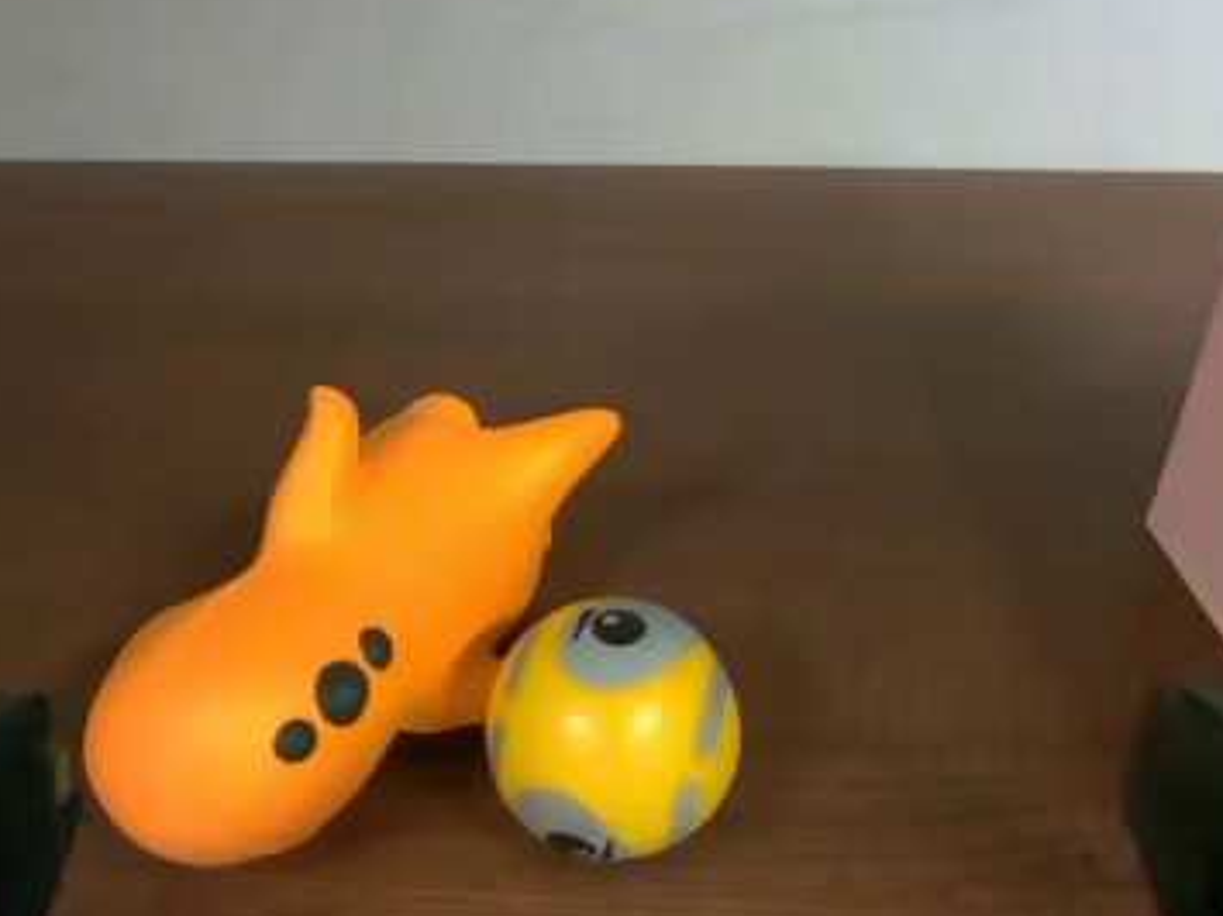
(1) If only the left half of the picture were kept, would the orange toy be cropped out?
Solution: no
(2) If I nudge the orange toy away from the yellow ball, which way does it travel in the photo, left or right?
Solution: left
